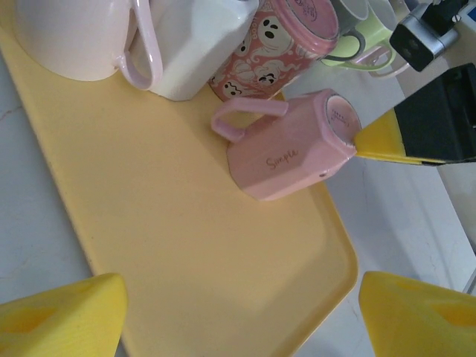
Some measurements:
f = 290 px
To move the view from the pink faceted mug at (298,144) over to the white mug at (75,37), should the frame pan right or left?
left
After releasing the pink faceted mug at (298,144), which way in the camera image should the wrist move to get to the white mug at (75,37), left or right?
left
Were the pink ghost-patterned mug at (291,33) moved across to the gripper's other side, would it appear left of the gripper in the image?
yes
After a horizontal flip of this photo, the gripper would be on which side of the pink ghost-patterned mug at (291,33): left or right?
right
